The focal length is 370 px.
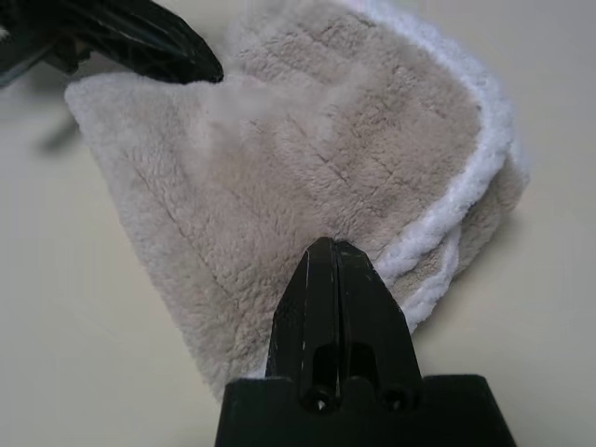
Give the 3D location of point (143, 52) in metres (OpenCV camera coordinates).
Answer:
(-0.075, -0.086, 0.180)

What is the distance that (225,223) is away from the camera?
13.0 cm

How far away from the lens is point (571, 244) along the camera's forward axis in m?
0.152

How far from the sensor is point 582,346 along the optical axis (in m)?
0.127

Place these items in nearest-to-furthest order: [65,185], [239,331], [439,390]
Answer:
[439,390], [239,331], [65,185]

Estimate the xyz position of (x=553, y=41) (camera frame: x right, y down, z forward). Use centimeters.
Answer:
(17.6, -12.6, 24.9)

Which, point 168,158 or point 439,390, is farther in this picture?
point 168,158

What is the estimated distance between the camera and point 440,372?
12.0 cm

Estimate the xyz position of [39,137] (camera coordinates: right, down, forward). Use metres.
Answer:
(-0.124, -0.043, 0.176)

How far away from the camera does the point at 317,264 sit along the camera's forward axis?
0.103 metres

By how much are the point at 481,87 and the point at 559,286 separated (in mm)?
82

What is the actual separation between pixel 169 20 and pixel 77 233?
113 millimetres

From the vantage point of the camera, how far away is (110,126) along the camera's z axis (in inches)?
5.77

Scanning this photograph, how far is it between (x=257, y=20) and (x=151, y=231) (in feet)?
0.369

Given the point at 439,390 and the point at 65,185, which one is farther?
the point at 65,185

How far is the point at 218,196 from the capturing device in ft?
0.445

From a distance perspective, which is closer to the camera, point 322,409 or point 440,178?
point 322,409

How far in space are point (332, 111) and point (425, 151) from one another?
4.0 centimetres

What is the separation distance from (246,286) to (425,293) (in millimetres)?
56

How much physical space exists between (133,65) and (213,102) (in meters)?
0.057

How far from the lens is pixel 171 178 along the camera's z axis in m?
0.138

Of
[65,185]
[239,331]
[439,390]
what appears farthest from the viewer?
[65,185]

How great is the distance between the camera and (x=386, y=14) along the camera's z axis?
0.140m
